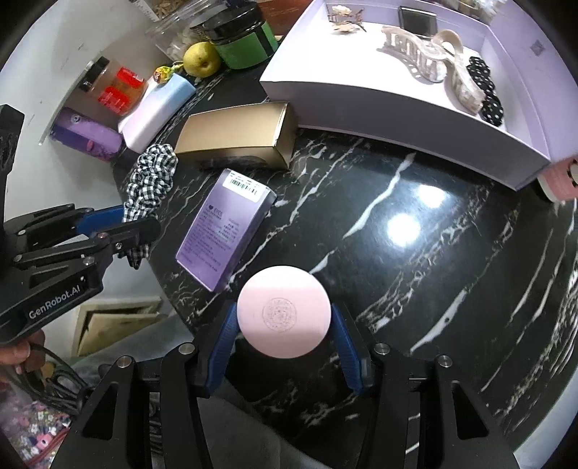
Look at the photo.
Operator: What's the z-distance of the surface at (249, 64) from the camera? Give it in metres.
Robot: 0.190 metres
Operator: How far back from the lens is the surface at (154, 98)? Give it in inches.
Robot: 8.0 inches
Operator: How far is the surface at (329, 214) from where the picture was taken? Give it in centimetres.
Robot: 15.5 centimetres
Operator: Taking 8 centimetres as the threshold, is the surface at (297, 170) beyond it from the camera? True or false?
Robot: true
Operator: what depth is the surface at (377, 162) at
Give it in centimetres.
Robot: 14.7 centimetres
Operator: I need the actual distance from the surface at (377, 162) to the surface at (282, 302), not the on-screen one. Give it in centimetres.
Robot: 12.1 centimetres
